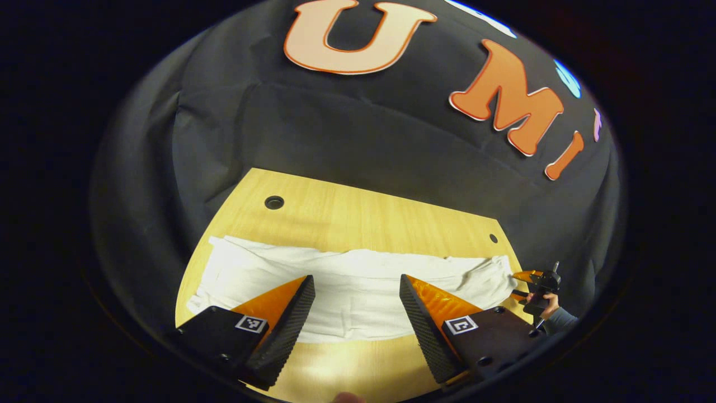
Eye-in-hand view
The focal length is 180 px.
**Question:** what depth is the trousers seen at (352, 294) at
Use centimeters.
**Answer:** 33.1 cm

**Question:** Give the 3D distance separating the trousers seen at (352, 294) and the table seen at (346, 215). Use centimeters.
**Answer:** 25.8 cm

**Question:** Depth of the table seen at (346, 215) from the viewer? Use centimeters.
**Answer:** 51.5 cm

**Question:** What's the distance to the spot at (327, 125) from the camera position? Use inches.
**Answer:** 15.9 in

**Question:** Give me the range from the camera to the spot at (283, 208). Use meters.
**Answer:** 0.468 m

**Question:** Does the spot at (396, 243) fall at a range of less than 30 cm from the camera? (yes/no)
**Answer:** no

